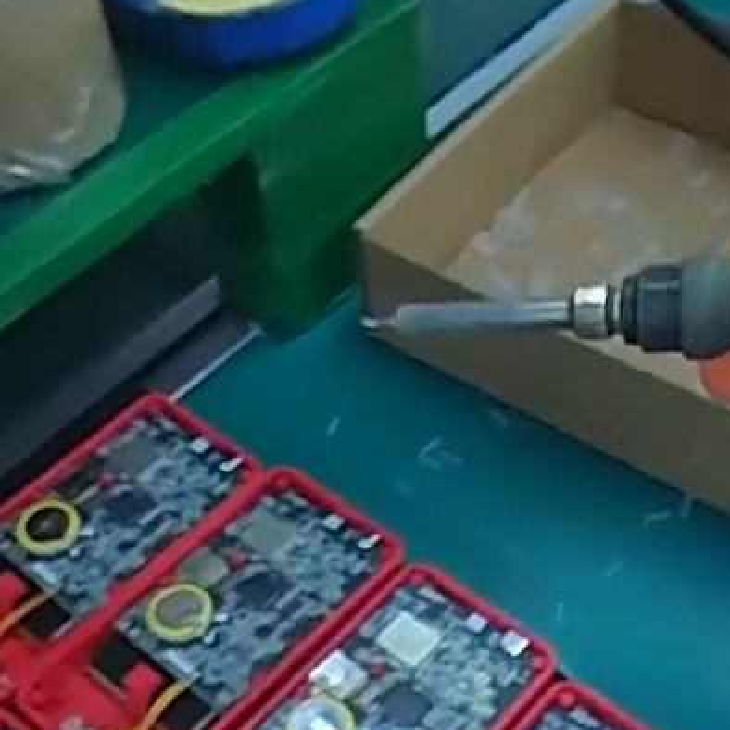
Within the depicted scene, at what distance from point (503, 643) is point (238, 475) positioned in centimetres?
11.8

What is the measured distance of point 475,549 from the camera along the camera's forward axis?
442 millimetres

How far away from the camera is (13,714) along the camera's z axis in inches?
15.21

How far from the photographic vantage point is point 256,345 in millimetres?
520

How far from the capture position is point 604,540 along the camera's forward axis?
0.439m

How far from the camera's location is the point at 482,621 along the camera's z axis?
395mm

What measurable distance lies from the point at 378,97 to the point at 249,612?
0.210 m

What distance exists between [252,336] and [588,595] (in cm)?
17.7

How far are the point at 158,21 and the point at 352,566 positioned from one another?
202mm

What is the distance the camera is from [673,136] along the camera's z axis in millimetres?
587

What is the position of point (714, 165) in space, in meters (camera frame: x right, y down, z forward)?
(0.156, -0.087, 0.572)

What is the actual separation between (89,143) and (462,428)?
16.7 centimetres

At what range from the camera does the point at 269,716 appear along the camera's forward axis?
1.234 feet

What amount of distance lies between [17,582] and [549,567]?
0.183m

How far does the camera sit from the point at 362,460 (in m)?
0.469

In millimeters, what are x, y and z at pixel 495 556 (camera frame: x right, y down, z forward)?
(47, 68, 441)

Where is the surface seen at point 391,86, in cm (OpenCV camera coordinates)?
(1.1, -10.7, 50.9)

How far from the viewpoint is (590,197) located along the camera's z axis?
1.833 ft
